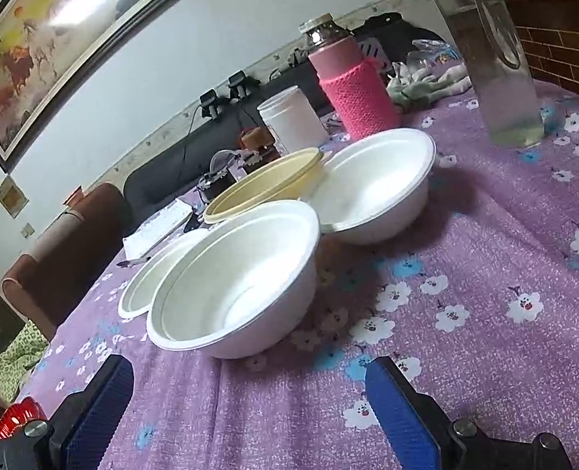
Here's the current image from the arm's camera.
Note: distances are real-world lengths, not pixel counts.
For the log: distance between point (237, 4) and point (82, 318)? Tell me briefly. It's about 1.66 m.
Distance of point (85, 274) relative to point (81, 453)? Tell me briefly. ~1.70 m
Now find how far point (278, 15) is from point (147, 44). Tell me briefly. 0.73 m or so.
Say which is more distant from the camera: point (81, 453) or point (85, 274). Tell me briefly. Point (85, 274) is further away.
Which is closer: point (82, 318), point (147, 44)? Tell me briefly. Should be point (82, 318).
how far away is point (278, 15) from the camera in this shot
Tell me briefly. Approximately 1.48 m.
